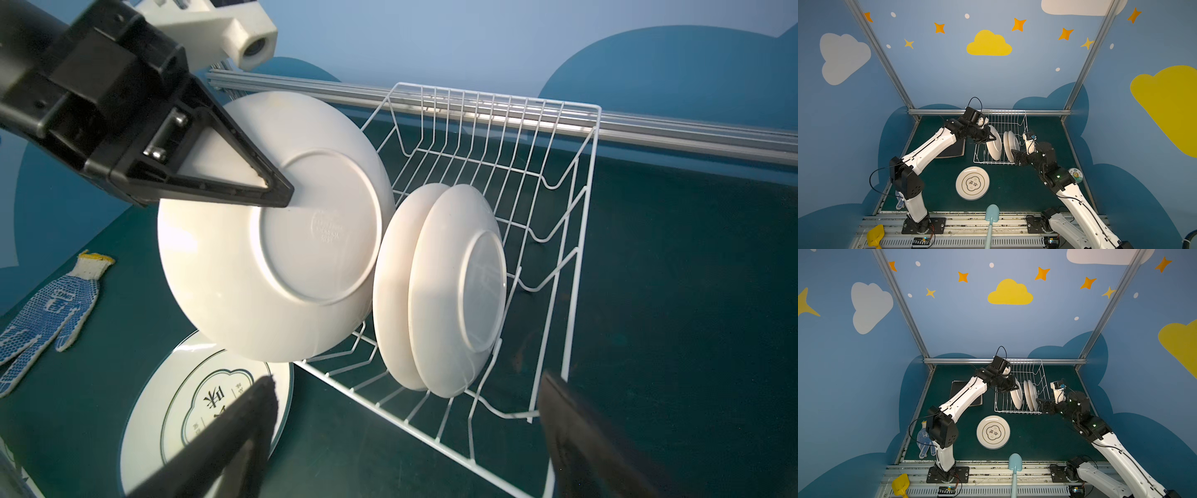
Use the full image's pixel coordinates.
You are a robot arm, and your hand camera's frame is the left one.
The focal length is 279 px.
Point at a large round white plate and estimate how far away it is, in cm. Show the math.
Location: (276, 266)
Endpoints: (210, 337), (354, 124)
Apparent span = sqrt((354 - 210)^2 + (337 - 124)^2) = 257 px
True span ≈ 17.8 cm
Depth = focal length * true span / apparent span = 279 * 17.8 / 257 = 19.3 cm
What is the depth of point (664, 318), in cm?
33.2
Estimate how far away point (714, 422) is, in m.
0.273
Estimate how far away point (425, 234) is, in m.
0.222
